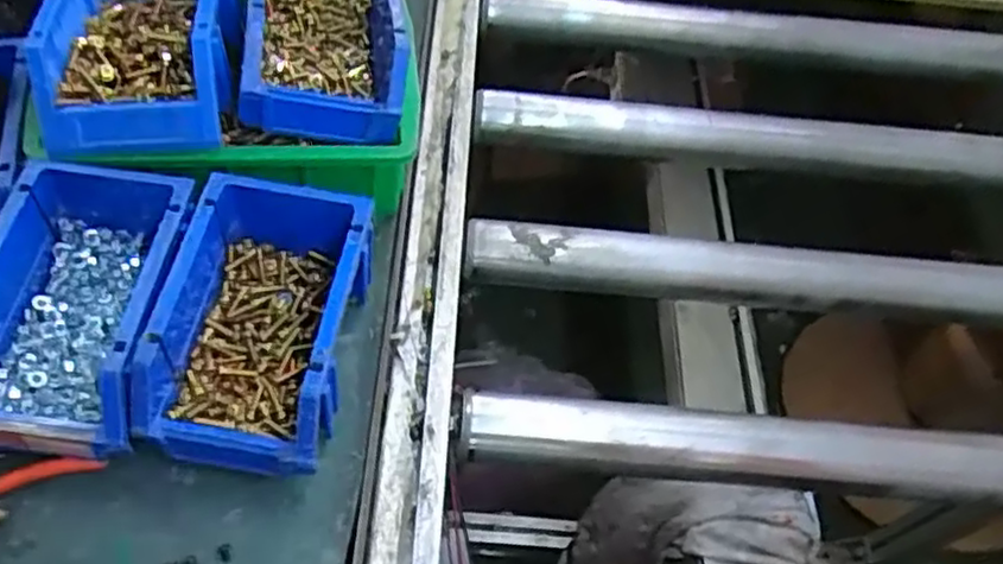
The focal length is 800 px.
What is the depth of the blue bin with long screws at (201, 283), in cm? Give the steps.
Edges: (284, 183), (211, 466)
Physical span ≈ 16.9 cm
Span in the image = √((284 − 211)² + (466 − 183)²) = 292 px
Distance = focal length × physical span ÷ span in the image = 800 × 16.9 ÷ 292 = 46.3 cm
